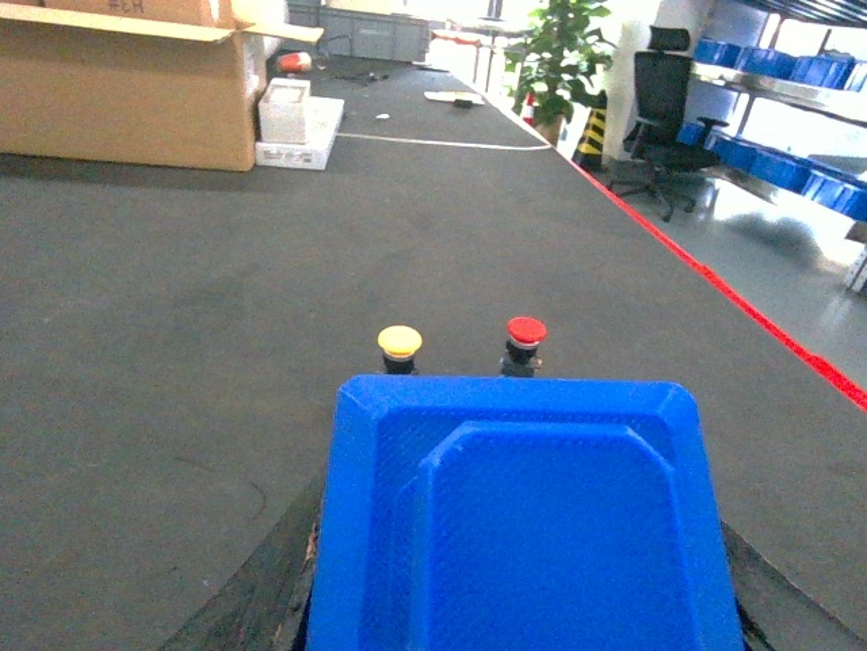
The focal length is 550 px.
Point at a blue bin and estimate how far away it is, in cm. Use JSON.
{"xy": [504, 511], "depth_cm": 6.4}
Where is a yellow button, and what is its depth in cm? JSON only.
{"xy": [398, 342], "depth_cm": 48.6}
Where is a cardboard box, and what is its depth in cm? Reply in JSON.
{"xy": [327, 111], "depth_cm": 138.9}
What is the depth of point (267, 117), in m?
1.06
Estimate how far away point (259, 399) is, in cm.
51.8
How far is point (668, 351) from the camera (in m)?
0.68
